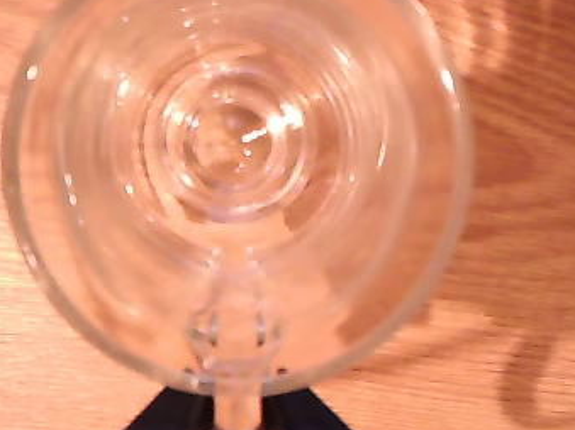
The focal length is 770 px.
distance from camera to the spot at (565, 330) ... 23.0 cm
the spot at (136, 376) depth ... 22.4 cm
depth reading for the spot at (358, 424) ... 23.0 cm
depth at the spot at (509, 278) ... 22.7 cm
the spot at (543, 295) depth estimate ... 22.9 cm
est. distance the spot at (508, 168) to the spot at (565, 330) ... 5.0 cm
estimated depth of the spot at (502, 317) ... 22.9 cm
